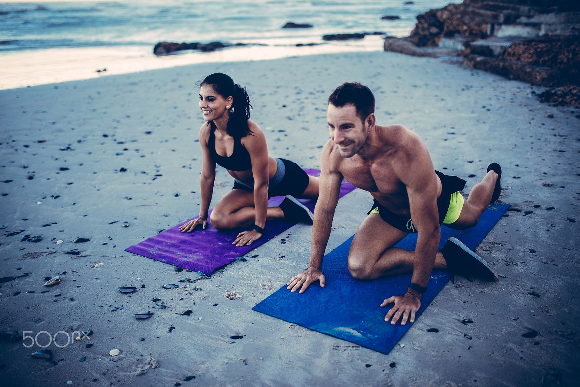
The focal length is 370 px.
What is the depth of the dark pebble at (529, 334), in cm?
240.8
